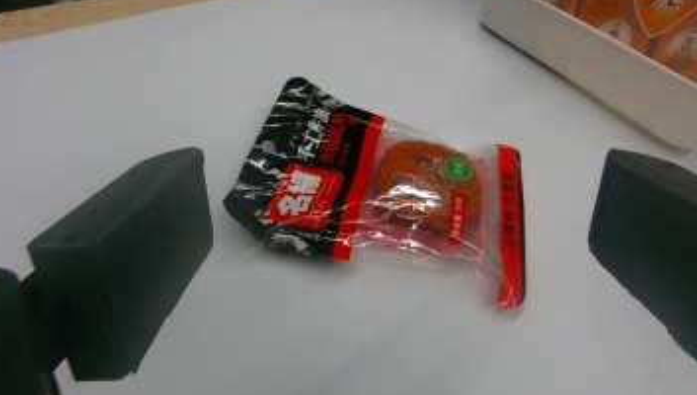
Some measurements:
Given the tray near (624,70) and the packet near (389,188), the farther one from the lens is the tray.
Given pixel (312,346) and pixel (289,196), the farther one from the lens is pixel (289,196).
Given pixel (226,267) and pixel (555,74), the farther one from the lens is pixel (555,74).
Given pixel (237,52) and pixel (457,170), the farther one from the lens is pixel (237,52).
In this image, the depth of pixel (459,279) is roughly 0.22 m.
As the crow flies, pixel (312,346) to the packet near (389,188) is 0.09 m.
